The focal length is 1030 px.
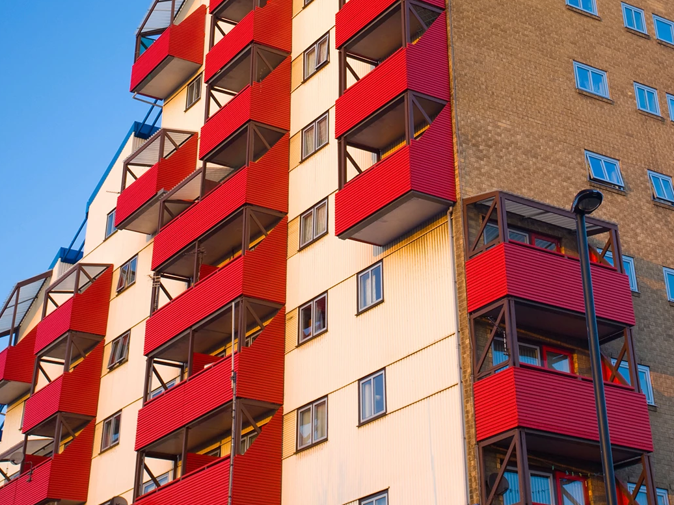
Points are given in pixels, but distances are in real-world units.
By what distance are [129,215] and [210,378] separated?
15982mm

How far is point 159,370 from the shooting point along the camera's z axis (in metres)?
50.5

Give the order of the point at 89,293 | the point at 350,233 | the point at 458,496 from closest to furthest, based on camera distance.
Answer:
the point at 458,496 < the point at 350,233 < the point at 89,293

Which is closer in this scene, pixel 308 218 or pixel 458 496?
pixel 458 496

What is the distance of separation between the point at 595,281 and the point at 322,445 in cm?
1166

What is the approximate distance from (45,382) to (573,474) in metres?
40.5

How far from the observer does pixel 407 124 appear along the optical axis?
37.1 metres

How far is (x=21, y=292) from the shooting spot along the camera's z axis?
6742cm

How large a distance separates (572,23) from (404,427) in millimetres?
19735

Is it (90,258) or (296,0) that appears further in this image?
(90,258)

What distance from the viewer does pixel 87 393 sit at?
55.5 meters

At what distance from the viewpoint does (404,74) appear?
37863 millimetres

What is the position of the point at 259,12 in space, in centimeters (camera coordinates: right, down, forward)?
(-371, -1148, 4934)

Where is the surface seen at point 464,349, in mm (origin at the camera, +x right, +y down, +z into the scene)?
(4165, 3174, 33781)

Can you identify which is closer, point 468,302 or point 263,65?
point 468,302

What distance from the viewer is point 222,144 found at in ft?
159

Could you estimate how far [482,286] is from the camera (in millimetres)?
33800

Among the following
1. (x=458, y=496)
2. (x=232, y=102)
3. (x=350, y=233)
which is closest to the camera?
(x=458, y=496)

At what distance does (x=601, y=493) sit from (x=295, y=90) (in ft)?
77.5

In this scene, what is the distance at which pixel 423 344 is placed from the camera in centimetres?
3530

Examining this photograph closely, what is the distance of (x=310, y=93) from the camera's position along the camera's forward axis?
46708 mm

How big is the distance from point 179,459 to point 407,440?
15.8 metres

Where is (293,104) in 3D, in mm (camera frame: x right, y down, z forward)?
(-2024, -6840, 47691)
